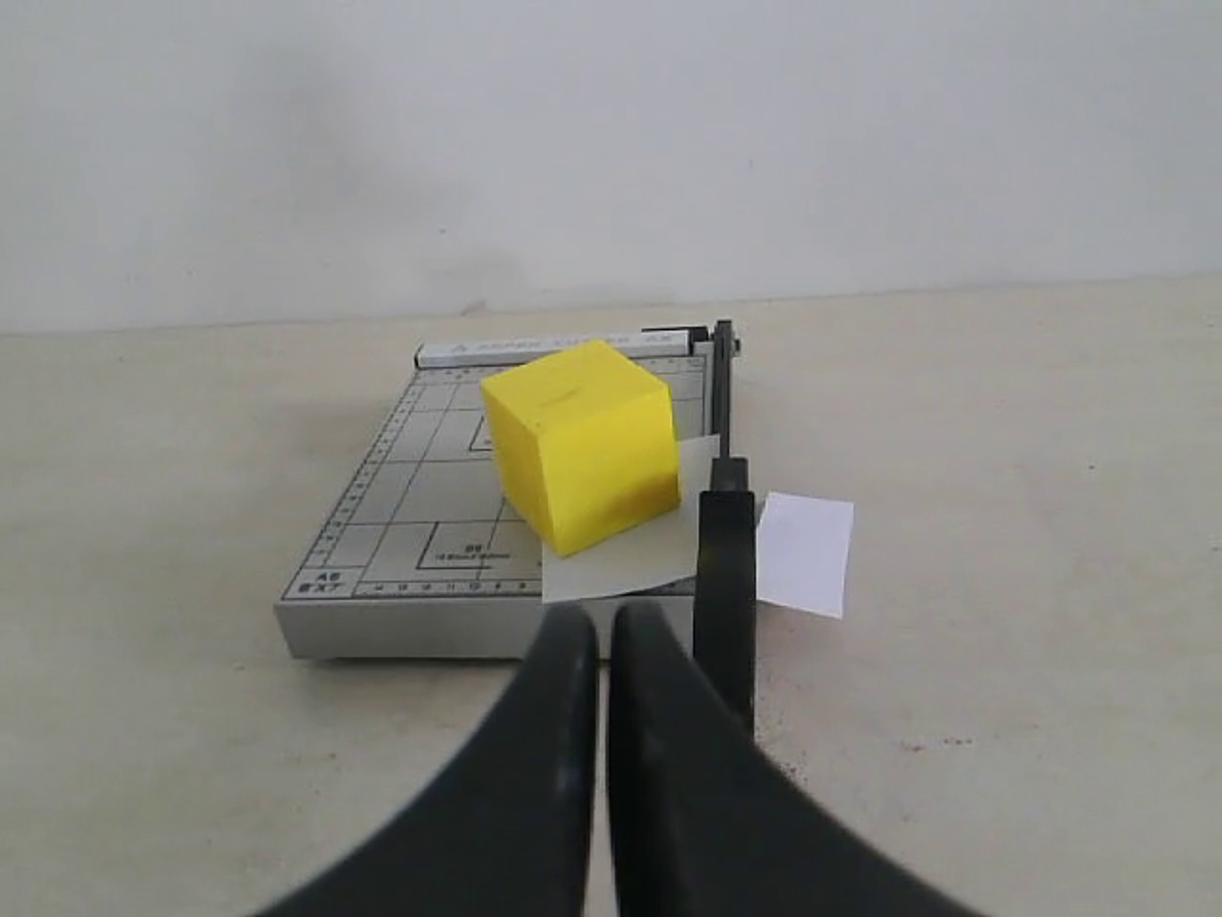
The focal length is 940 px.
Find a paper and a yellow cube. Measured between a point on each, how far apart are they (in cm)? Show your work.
Paper: at (804, 533), depth ≈ 38.2 cm
Yellow cube: at (579, 419), depth ≈ 37.0 cm
Difference in the image plane ≈ 10.2 cm
Depth difference = 38.2 - 37.0 = 1.2 cm
Total distance = sqrt(difference in the image plane^2 + depth difference^2) = sqrt(10.2^2 + 1.2^2) = 10.3 cm
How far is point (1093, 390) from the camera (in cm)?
52.9
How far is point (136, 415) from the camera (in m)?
0.635
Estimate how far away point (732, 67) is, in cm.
59.8
